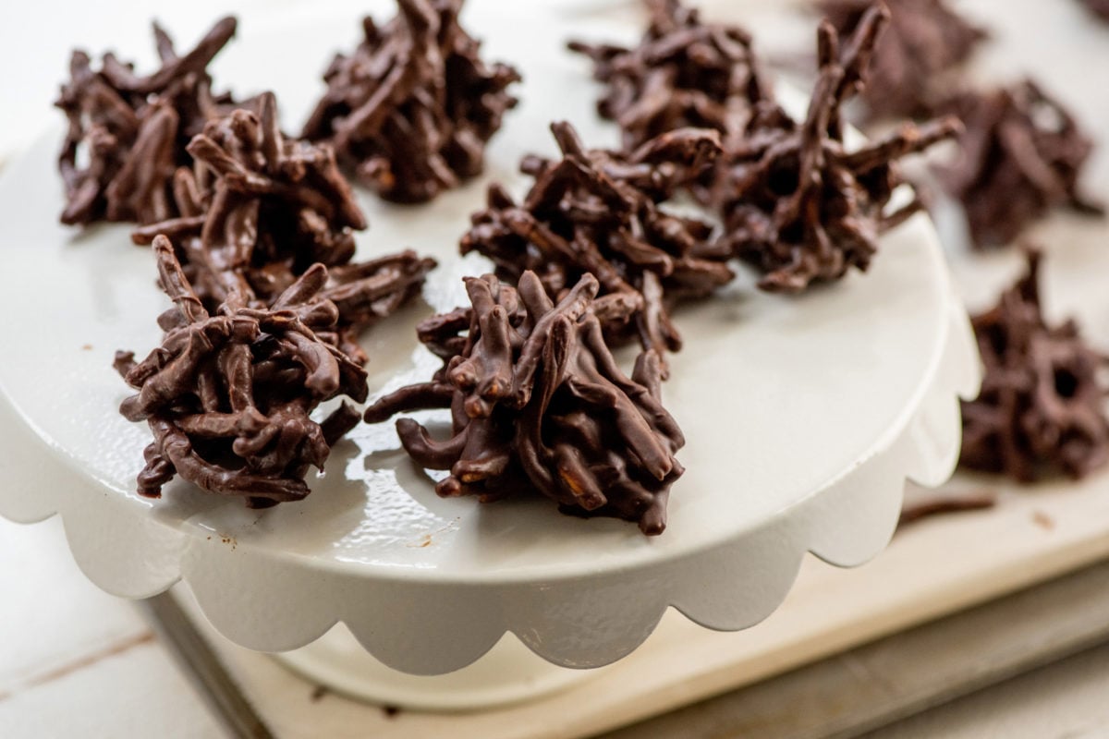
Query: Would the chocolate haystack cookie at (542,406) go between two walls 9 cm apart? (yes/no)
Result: yes
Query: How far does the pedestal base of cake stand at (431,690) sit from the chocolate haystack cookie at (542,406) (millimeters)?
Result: 95
